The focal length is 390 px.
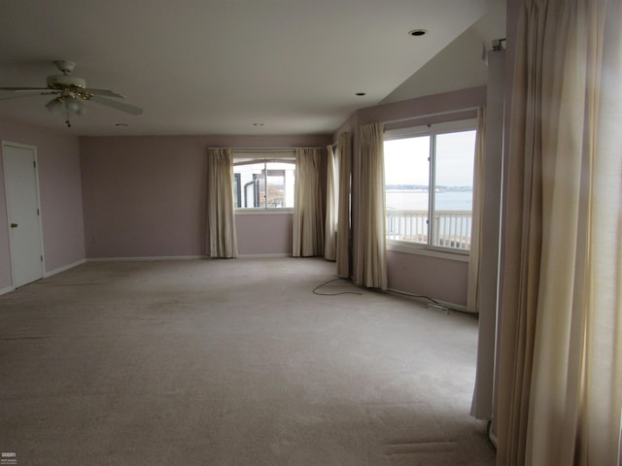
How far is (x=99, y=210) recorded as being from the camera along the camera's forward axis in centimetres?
755

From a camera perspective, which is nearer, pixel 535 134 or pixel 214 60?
pixel 535 134

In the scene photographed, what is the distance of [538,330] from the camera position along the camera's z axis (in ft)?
4.67

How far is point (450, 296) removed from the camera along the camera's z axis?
175 inches

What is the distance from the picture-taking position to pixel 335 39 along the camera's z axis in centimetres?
281

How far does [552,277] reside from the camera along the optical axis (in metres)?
1.38

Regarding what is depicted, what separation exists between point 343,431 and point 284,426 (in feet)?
1.11

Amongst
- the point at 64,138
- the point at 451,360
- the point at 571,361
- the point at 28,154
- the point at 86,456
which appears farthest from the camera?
the point at 64,138

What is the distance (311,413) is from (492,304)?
123 cm

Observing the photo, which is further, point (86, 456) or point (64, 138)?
point (64, 138)

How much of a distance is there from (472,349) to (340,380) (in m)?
1.28

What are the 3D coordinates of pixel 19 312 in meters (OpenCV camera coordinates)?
(-3.30, 0.90, 4.37)

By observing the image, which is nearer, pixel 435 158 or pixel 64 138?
pixel 435 158

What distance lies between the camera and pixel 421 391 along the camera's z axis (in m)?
2.57

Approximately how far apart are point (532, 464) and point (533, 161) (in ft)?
3.76

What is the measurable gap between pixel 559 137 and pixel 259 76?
9.61 feet

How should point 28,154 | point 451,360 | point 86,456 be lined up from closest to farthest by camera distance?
point 86,456 < point 451,360 < point 28,154

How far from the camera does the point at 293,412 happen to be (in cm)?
234

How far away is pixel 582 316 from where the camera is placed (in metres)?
1.30

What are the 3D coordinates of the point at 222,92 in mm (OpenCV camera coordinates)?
(-987, -1559, 4281)

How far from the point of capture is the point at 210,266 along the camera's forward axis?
6953 millimetres

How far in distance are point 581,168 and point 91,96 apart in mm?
3548

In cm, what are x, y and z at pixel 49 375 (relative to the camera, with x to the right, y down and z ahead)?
(-193, 105, 284)
